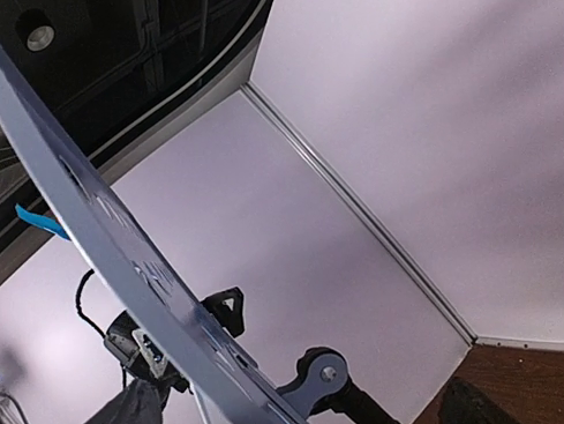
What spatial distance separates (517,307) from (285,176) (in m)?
0.639

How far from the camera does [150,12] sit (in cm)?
247.2

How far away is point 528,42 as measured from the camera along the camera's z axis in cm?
37.6

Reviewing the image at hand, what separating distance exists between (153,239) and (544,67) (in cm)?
82.4

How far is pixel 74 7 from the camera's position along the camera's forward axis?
6.952ft

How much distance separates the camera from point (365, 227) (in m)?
0.995

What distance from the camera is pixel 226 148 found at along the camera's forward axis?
3.145 ft

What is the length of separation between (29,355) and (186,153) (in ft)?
2.058

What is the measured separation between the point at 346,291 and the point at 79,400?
69.8 cm

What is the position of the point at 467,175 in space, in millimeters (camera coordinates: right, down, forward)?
(321, -62, 623)

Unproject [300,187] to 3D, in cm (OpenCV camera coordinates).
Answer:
(4.6, -6.1, 97.9)

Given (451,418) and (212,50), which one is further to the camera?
(212,50)

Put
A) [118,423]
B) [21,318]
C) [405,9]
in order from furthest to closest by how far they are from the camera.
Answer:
[21,318]
[405,9]
[118,423]

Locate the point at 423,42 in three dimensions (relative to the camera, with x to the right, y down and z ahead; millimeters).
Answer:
(207, -246, 509)

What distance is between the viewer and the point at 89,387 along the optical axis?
76.4 centimetres

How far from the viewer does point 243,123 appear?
3.224 feet

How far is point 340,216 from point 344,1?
54.9cm

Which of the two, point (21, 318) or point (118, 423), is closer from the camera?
point (118, 423)

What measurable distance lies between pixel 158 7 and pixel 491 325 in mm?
2853

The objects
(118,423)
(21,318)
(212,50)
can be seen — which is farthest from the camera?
(212,50)

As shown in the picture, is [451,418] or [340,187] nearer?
[451,418]

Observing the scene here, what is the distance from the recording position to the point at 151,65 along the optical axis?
9.956 ft

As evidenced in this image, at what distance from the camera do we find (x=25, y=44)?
4.602 ft
